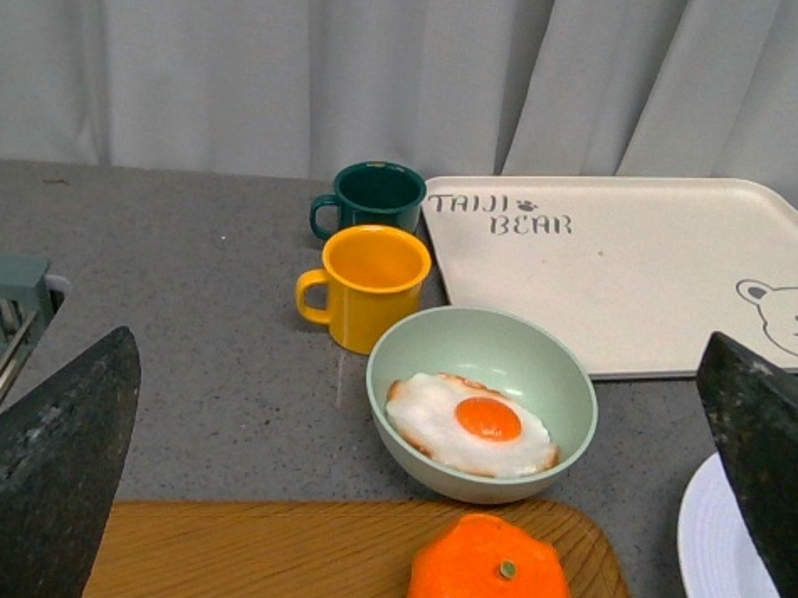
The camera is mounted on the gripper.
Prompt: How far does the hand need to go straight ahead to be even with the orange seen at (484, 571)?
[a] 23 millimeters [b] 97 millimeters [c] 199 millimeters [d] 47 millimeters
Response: [b] 97 millimeters

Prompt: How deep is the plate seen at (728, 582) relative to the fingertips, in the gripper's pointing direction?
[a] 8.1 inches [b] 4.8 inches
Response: [b] 4.8 inches

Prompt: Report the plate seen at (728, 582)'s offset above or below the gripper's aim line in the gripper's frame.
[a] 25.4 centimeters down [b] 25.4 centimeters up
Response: [a] 25.4 centimeters down

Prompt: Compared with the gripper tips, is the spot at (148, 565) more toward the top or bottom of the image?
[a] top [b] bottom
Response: [b] bottom

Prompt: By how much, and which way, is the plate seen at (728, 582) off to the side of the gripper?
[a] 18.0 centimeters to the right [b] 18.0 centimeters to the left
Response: [a] 18.0 centimeters to the right

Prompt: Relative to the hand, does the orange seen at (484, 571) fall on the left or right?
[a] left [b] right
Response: [b] right

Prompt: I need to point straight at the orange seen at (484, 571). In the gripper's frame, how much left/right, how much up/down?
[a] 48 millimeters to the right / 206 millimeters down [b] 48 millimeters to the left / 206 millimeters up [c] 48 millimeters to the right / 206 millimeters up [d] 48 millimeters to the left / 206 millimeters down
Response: [a] 48 millimeters to the right / 206 millimeters down

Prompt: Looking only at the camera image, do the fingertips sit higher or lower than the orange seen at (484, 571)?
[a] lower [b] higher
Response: [b] higher

